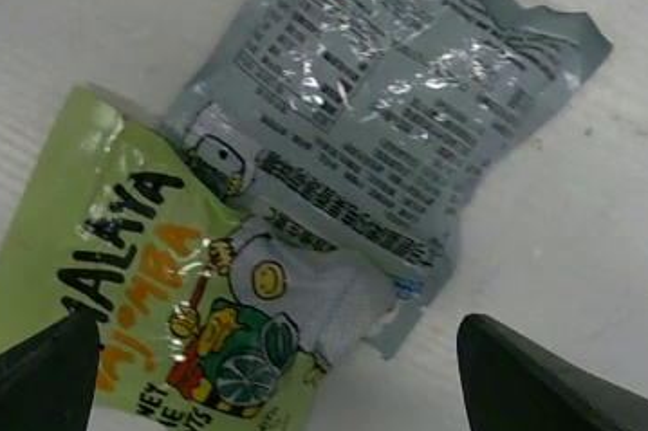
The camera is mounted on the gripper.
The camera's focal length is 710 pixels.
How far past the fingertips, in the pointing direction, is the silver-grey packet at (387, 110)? 2.3 inches
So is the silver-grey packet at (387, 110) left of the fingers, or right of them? right
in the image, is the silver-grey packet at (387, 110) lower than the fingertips no
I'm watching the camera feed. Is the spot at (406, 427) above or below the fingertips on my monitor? below
